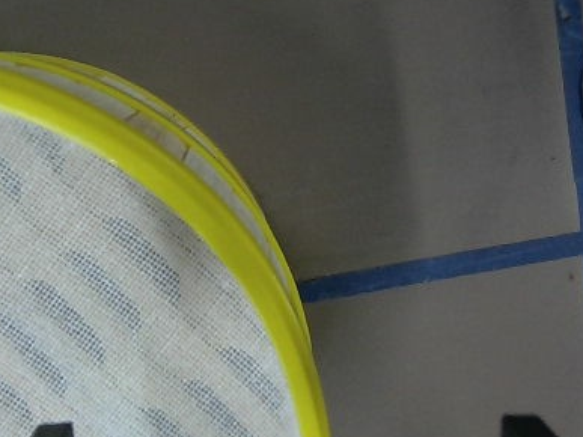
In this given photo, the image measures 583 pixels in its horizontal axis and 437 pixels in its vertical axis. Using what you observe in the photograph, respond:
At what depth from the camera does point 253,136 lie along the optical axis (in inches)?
10.80

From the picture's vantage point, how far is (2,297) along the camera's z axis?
0.190 meters

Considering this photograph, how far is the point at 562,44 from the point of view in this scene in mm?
279

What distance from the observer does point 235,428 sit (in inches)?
7.94

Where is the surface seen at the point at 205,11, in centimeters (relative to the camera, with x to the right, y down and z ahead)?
(-3.3, -7.9, 26.3)

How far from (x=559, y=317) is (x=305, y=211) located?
0.115 metres

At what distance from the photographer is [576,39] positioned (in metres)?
0.279

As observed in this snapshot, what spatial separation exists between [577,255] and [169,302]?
0.183 m

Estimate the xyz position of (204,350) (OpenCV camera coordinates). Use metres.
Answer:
(-0.025, 0.037, 0.198)

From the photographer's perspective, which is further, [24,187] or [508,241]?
[508,241]

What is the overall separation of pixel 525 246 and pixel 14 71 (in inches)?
8.62

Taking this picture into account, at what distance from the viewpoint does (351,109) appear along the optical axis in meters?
0.276

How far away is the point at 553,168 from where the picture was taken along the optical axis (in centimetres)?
28.9

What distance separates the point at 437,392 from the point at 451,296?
4.2 centimetres

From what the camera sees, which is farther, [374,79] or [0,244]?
[374,79]

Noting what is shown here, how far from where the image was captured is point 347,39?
27.0cm

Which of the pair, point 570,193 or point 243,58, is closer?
point 243,58

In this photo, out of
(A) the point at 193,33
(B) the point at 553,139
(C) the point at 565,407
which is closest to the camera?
(A) the point at 193,33

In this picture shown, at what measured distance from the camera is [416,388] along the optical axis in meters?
0.304

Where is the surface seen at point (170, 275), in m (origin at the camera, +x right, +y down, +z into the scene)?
(-0.033, 0.016, 0.193)

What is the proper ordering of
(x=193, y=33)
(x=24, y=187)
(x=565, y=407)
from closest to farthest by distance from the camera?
(x=24, y=187) → (x=193, y=33) → (x=565, y=407)

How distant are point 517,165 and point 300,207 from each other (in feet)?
0.289

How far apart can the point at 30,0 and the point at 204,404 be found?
0.164 m
